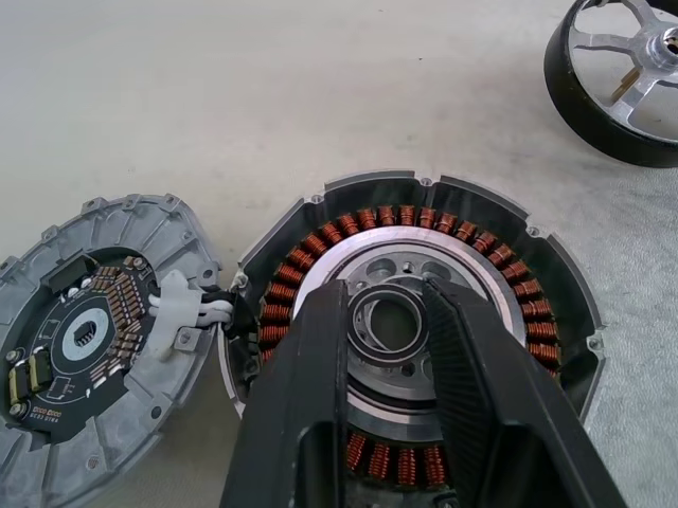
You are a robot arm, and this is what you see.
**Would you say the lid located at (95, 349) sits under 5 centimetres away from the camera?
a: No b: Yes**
a: No

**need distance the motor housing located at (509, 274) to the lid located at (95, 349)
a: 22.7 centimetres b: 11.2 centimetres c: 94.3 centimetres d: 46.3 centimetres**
b: 11.2 centimetres

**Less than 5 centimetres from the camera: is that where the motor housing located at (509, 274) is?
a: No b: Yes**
a: No

